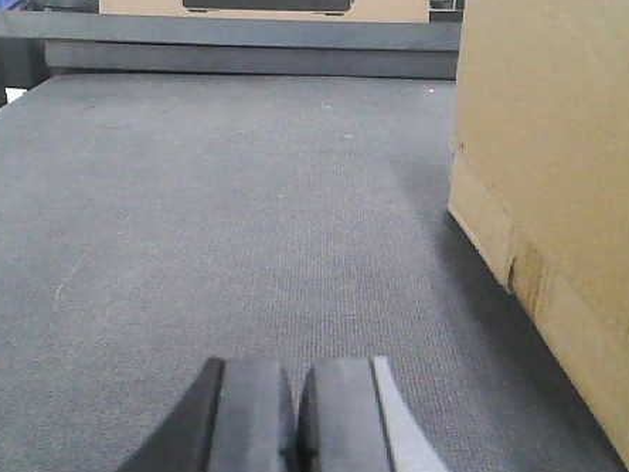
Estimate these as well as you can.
[request] What depth would a depth sensor at the camera report for the spot at [445, 410]?
[reply] Approximately 34.6 centimetres.
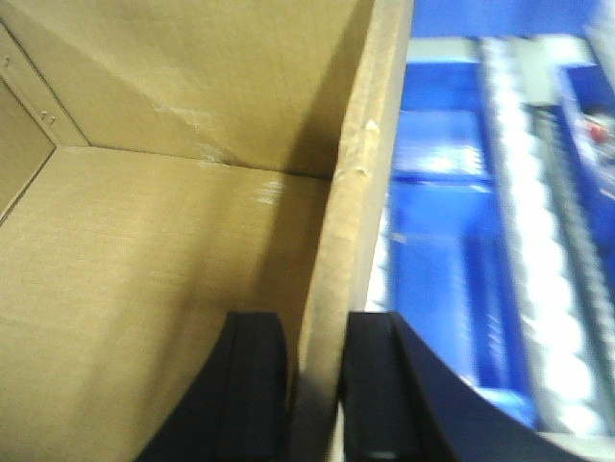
[request] What depth would a depth sensor at the camera report for the spot at [271, 306]?
[reply] Approximately 30.8 centimetres.
